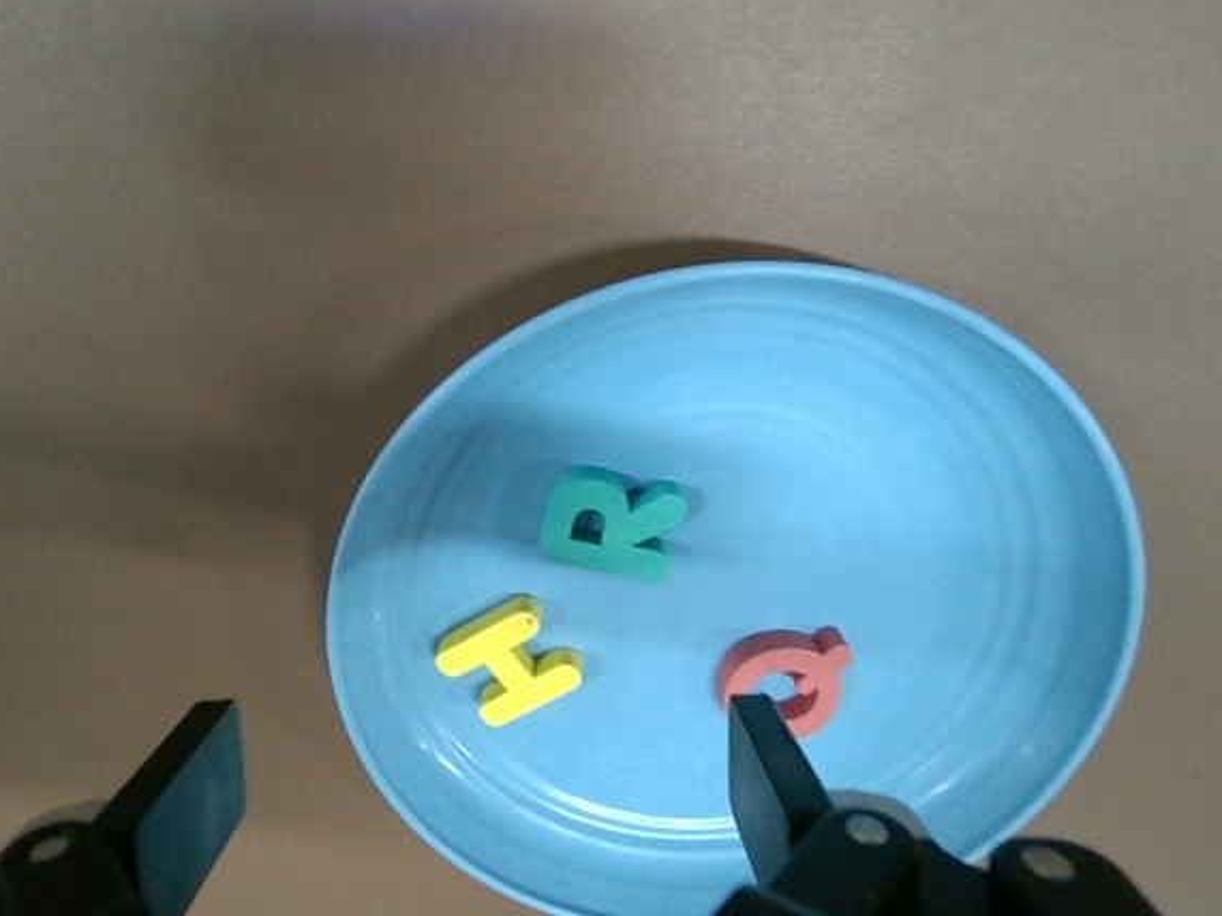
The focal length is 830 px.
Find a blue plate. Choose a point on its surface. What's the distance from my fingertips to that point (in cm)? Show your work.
Where the fingertips would meet: pixel (487, 707), depth: about 16.4 cm
Blue plate: pixel (964, 448), depth: about 20.2 cm
Forward = object depth - fingertip depth = 20.2 - 16.4 = 3.8 cm
Right of the fingertips: about 11.4 cm
Down from the fingertips: about -4.9 cm
Straight-line distance = sqrt(forward^2 + right^2 + down^2) = sqrt(3.8^2 + 11.4^2 + (-4.9)^2) = 13.0 cm
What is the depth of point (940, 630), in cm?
22.1
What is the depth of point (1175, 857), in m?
0.253
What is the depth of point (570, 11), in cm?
17.5
